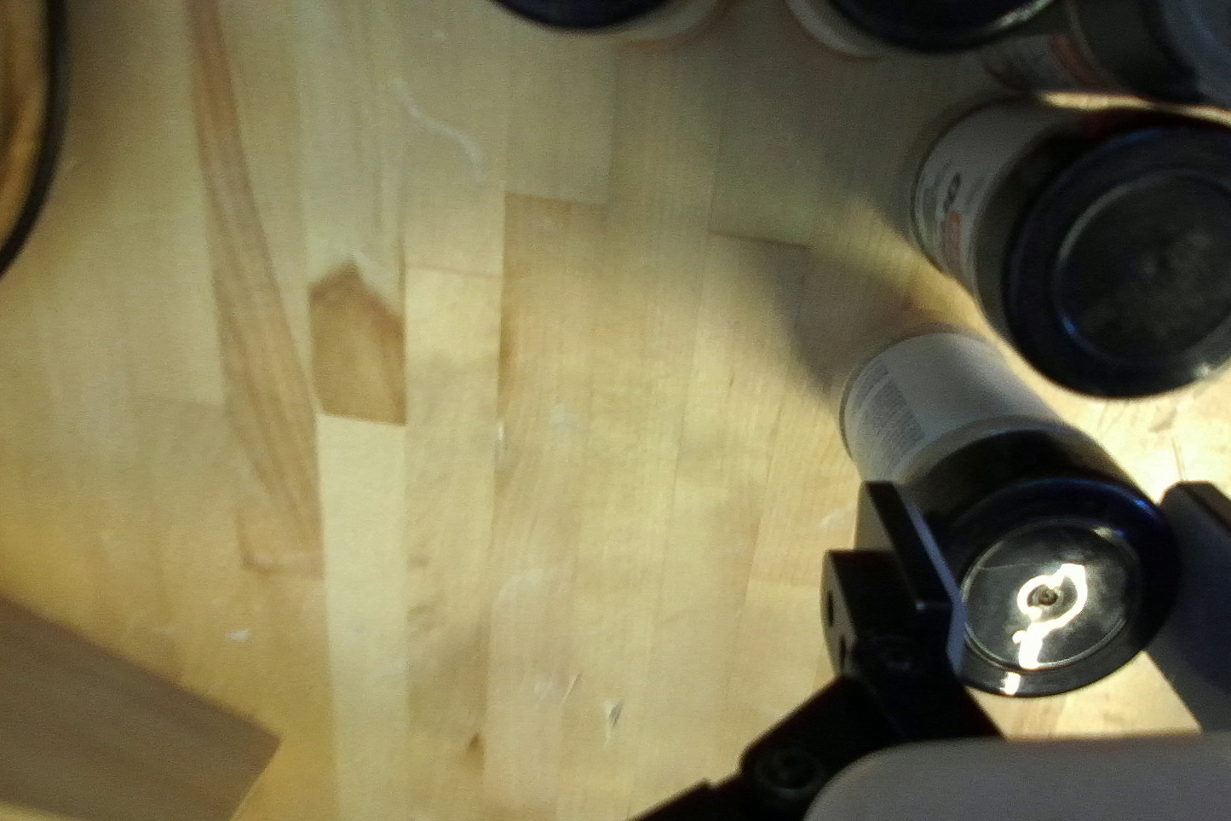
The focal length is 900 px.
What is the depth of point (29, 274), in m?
0.263
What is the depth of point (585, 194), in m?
0.243
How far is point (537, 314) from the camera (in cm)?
25.8
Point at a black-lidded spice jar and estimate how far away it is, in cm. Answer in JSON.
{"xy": [1104, 216], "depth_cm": 13.4}
